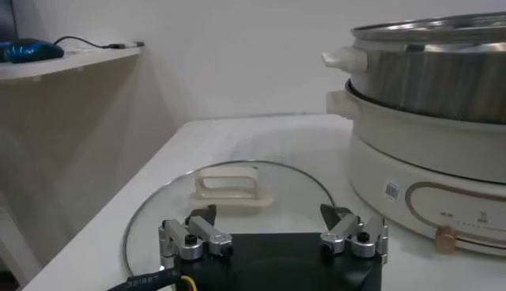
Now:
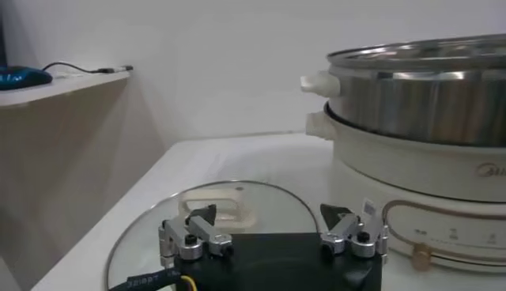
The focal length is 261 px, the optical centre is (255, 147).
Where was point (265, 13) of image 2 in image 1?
out of view
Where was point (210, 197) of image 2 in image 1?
[227, 175]
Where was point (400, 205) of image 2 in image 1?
[425, 187]
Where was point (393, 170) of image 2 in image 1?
[420, 150]
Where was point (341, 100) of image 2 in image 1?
[366, 76]
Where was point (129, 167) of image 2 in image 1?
[140, 145]
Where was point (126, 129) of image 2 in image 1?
[137, 107]
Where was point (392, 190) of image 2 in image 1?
[417, 171]
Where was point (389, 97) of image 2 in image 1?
[422, 72]
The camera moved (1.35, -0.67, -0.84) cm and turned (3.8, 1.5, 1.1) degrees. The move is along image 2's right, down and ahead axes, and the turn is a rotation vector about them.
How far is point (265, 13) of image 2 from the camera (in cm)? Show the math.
Match in image 1: out of view, so can't triangulate
Depth ≈ 61.5 cm
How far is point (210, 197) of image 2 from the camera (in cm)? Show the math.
Match in image 1: (227, 175)
Lens distortion: small
Corrected for the turn = (227, 175) rotated by (-3.8, -1.5, -1.1) degrees = (220, 193)
Parallax in x = 220 − 210 = 10 px
Pixels from centre = 220 − 255 = -35 px
Depth = (focal length × move right − pixels from centre × move ahead) / parallax = (261 × 1.35 − (-35) × (-0.84)) / 10 = (352.35 − 29.4) / 10 = 322.95 / 10 = 32.3 cm
